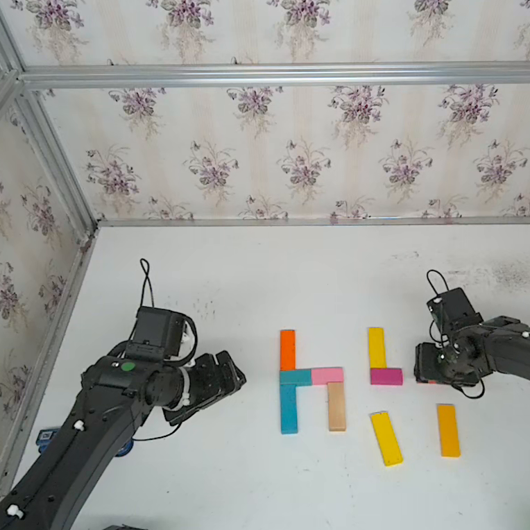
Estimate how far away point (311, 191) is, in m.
1.212
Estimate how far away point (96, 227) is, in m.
1.237
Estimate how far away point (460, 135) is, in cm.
111.1
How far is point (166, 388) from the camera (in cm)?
63.1
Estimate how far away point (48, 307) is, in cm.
110.4
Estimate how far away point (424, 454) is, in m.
0.879
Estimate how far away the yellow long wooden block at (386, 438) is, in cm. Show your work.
Actual size ≈ 9.6 cm
Edges: (377, 411), (394, 466)
Size in pixels = √((394 - 377)² + (466 - 411)²) = 58 px
Focal length ≈ 510 px
Depth = focal length · actual size / size in pixels = 510 · 9.6 / 58 = 84.4 cm
